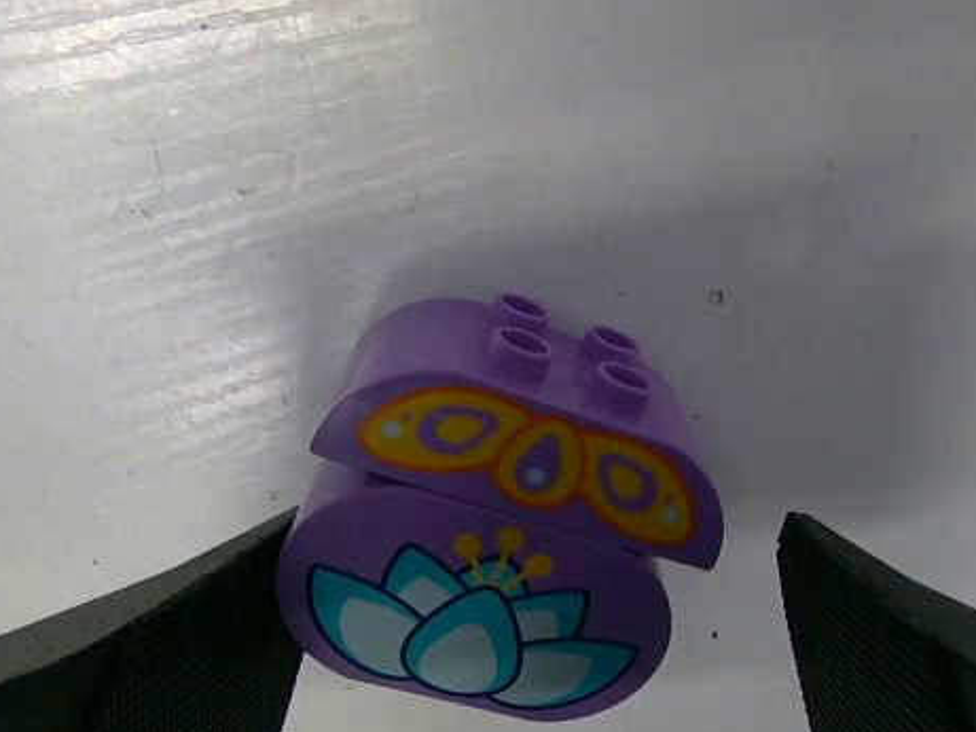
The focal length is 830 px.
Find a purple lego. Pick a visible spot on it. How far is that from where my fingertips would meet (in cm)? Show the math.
Where the fingertips would meet: pixel (548, 525), depth ≈ 14.9 cm
Purple lego: pixel (507, 472), depth ≈ 10.8 cm
Ahead = object depth − fingertip depth = 10.8 − 14.9 = -4.1 cm
Right of the fingertips ≈ -0.4 cm
Down from the fingertips ≈ -1.2 cm
Distance = √(ahead² + right² + down²) = √((-4.1)² + (-0.4)² + (-1.2)²) = 4.3 cm
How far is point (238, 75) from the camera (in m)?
0.121
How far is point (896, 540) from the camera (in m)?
0.166
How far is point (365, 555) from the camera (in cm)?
11.2
